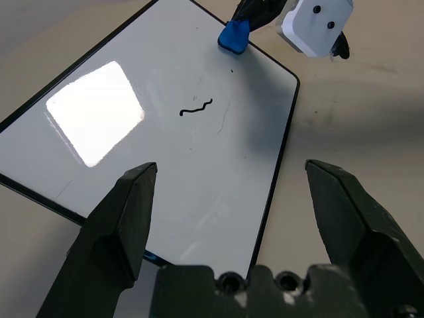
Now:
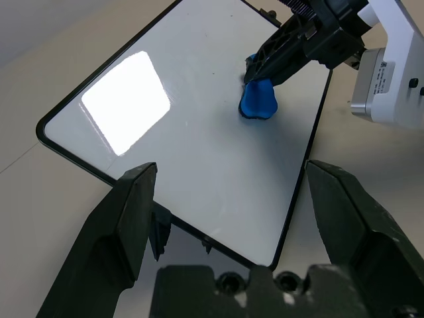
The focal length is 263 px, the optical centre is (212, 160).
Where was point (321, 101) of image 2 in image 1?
[291, 112]
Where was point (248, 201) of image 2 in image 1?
[221, 209]
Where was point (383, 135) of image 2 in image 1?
[348, 143]
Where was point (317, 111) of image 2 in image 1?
[287, 121]
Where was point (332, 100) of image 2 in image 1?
[301, 111]
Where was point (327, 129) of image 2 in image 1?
[297, 138]
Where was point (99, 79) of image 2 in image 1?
[68, 90]
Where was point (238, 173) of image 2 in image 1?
[211, 183]
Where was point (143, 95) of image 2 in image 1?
[114, 105]
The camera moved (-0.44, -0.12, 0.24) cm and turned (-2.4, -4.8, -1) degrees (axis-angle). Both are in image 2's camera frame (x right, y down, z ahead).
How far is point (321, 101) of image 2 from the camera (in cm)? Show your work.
In image 1: (291, 112)
Lens distortion: small
With the camera's turn undone = (291, 112) rotated by (2.4, 4.8, 1) degrees = (317, 101)
Shift in x = 317 - 321 = -4 px, too small to triangulate
Depth by eye ≈ 31.8 cm
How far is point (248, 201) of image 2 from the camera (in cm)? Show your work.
In image 1: (221, 209)
Lens distortion: small
With the camera's turn undone = (221, 209) rotated by (2.4, 4.8, 1) degrees = (242, 198)
Shift in x = 242 - 248 = -6 px, too small to triangulate
Depth by eye ≈ 22.3 cm
